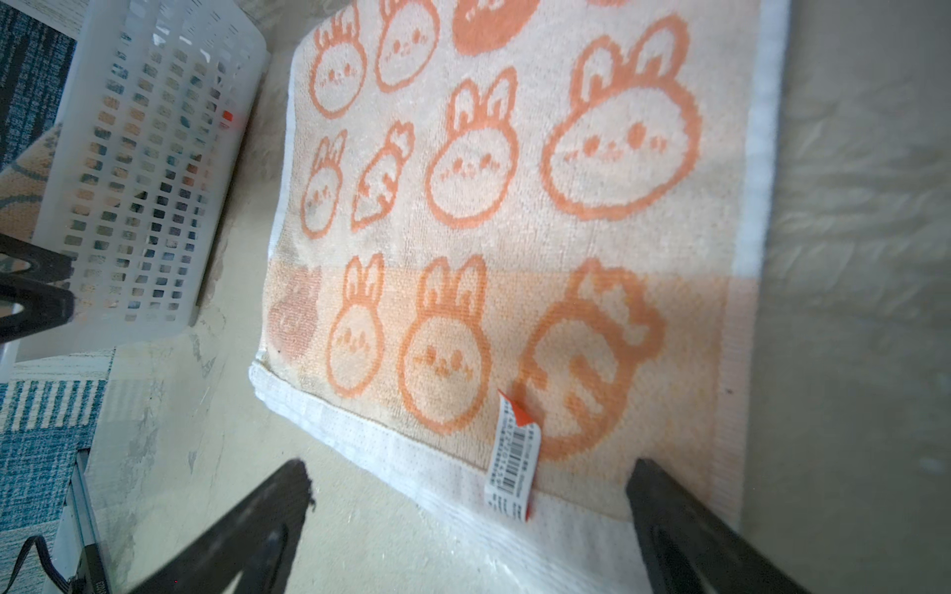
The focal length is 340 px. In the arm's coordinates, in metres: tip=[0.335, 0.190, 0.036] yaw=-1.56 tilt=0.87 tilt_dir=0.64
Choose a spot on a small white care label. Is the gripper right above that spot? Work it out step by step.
Small white care label: at (513, 463)
Spot straight below the gripper: (513, 459)
Gap right in the picture ≈ 0.000 m
Gap up in the picture ≈ -0.001 m
Picture right, in the arm's axes = (cos(yaw), sin(yaw)) = (cos(-1.56), sin(-1.56)) = (0.011, -1.000)
Picture up, in the arm's axes = (-sin(yaw), cos(yaw)) = (1.000, 0.011)
Move = gap right * picture right + gap up * picture up = 0.000 * (0.011, -1.000) + (-0.001) * (1.000, 0.011) = (-0.001, 0.000) m
New position = tip + move = (0.335, 0.190) + (-0.001, 0.000) = (0.334, 0.190) m
Distance to move = sqrt((-0.001)^2 + 0.000^2) = 0.001 m
Lined up (within 0.02 m)? 0.001 < 0.02, so yes
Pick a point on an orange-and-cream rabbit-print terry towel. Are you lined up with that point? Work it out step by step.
Orange-and-cream rabbit-print terry towel: at (523, 211)
Spot straight below the gripper: (513, 459)
Gap right in the picture ≈ 0.008 m
Gap up in the picture ≈ 0.085 m
Picture right, in the arm's axes = (cos(yaw), sin(yaw)) = (cos(-1.56), sin(-1.56)) = (0.011, -1.000)
Picture up, in the arm's axes = (-sin(yaw), cos(yaw)) = (1.000, 0.011)
Move = gap right * picture right + gap up * picture up = 0.008 * (0.011, -1.000) + 0.085 * (1.000, 0.011) = (0.085, -0.007) m
New position = tip + move = (0.335, 0.190) + (0.085, -0.007) = (0.420, 0.183) m
Distance to move = sqrt(0.085^2 + (-0.007)^2) = 0.085 m
Lined up (within 0.02 m)? 0.085 >= 0.02, so no
